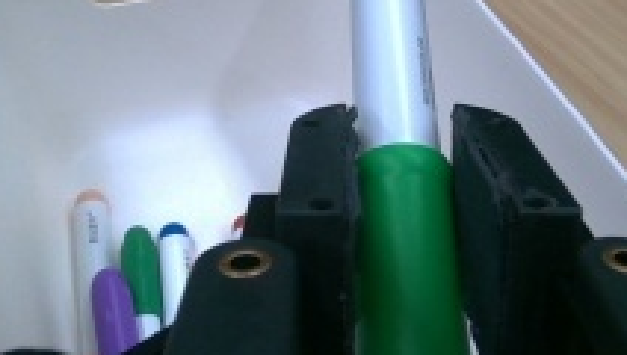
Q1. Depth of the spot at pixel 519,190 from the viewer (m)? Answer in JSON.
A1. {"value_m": 0.074}

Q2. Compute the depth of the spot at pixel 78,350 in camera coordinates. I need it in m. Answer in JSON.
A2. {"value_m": 0.285}

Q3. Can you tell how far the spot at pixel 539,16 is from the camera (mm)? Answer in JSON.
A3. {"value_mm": 464}

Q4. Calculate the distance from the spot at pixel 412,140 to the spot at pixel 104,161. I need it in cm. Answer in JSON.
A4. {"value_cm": 28.1}

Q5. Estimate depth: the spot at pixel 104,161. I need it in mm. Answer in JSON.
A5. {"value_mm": 348}

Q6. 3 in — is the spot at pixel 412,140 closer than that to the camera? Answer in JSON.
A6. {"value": false}

